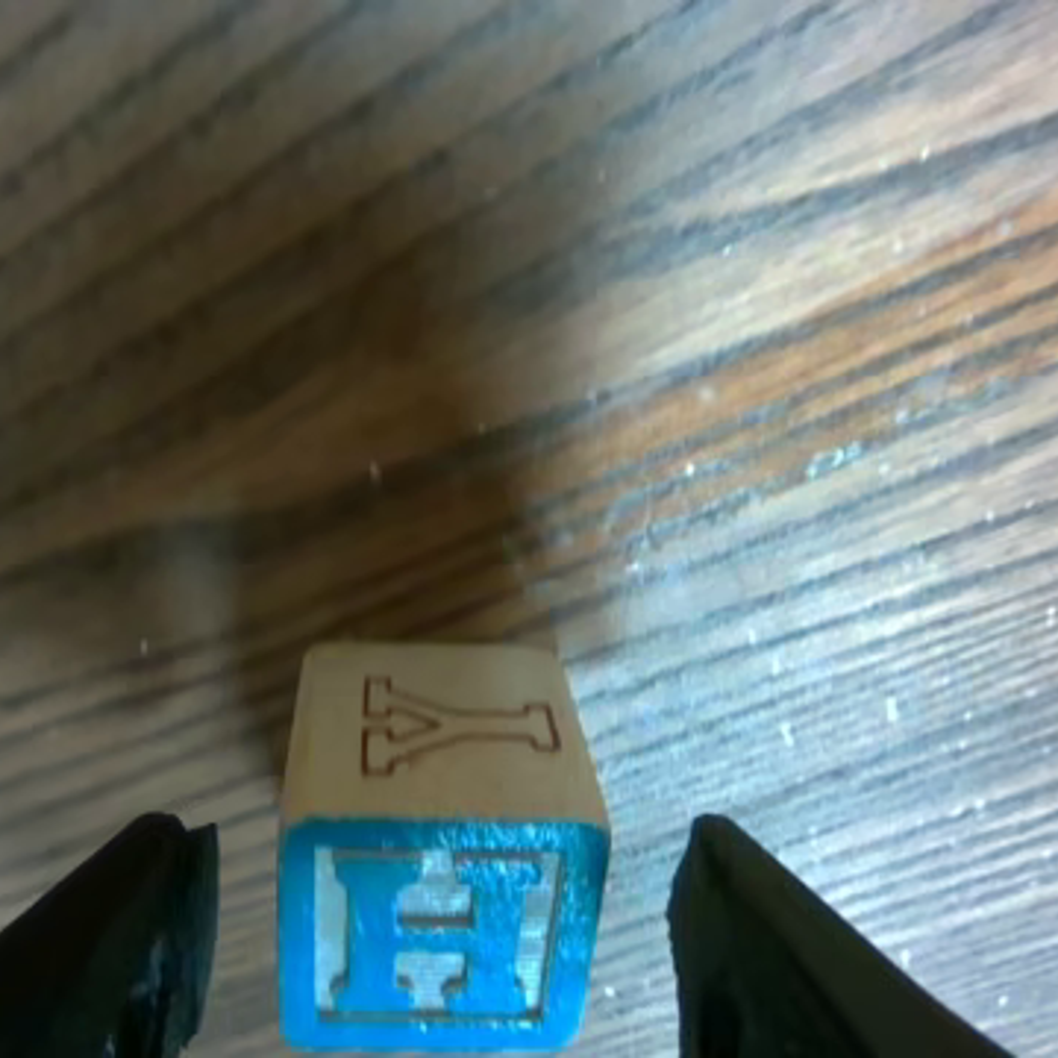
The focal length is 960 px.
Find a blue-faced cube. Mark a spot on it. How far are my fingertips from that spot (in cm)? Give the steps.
Where the fingertips would meet: at (401, 869), depth ~ 9.5 cm
Blue-faced cube: at (445, 847), depth ~ 8.7 cm
Forward = object depth - fingertip depth = 8.7 - 9.5 = -0.8 cm
Right of the fingertips ~ 0.4 cm
Down from the fingertips ~ -0.5 cm
Total distance = sqrt(forward**2 + right**2 + down**2) = sqrt((-0.8)**2 + 0.4**2 + (-0.5)**2) = 1.0 cm
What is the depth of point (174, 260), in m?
0.095
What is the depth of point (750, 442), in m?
0.103
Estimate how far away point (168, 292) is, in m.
0.096
